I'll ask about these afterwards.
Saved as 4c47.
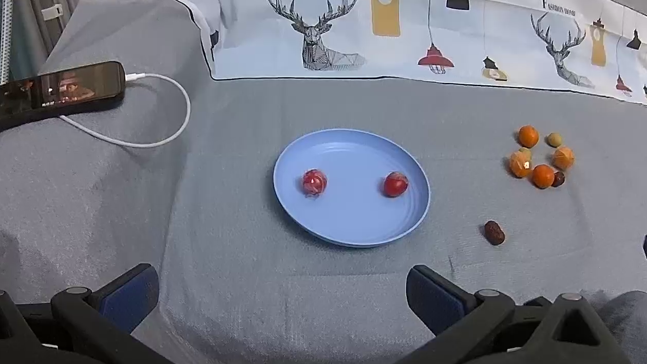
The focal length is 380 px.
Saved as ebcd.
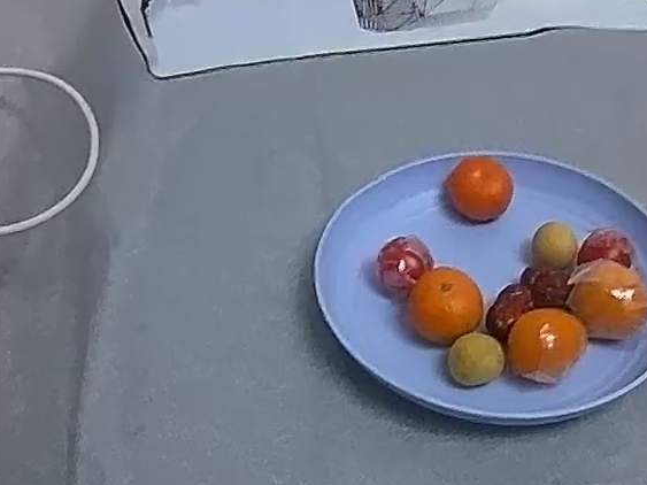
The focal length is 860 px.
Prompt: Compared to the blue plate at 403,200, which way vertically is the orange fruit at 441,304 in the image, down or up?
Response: Down.

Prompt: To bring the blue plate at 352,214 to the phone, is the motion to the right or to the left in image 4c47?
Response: Left.

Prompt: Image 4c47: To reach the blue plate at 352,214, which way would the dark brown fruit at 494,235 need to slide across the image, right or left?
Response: Left.

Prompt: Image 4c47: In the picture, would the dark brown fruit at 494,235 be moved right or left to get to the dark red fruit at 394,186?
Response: Left.

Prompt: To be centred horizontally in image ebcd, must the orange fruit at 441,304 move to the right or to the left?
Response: Left.

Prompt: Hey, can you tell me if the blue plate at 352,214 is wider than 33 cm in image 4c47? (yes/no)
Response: No.

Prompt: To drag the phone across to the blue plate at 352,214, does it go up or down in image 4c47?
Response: Down.

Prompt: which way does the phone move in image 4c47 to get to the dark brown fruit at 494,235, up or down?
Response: Down.

